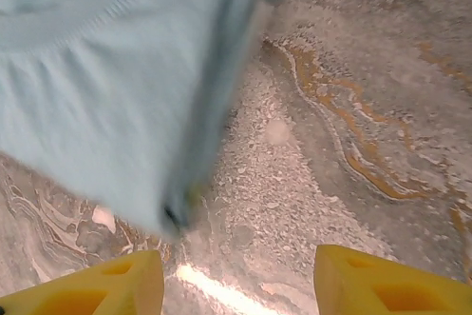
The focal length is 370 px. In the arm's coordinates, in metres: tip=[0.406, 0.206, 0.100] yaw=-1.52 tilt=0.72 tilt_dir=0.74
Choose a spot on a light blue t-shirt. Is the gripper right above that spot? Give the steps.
Light blue t-shirt: pixel (87, 43)
Going straight down, the gripper lands at: (326, 217)
Error right in the picture ≈ -0.101 m
Error up in the picture ≈ 0.084 m
Picture right, in the arm's axes = (cos(yaw), sin(yaw)) = (cos(-1.52), sin(-1.52)) = (0.051, -0.999)
Picture up, in the arm's axes = (-sin(yaw), cos(yaw)) = (0.999, 0.051)
Move = error right × picture right + error up × picture up = -0.101 × (0.051, -0.999) + 0.084 × (0.999, 0.051) = (0.079, 0.105) m
Target = tip + move = (0.406, 0.206) + (0.079, 0.105) = (0.485, 0.311) m
Length of the move = √(0.079² + 0.105²) = 0.131 m
Lined up (within 0.02 m)? 0.131 ≥ 0.02, so no
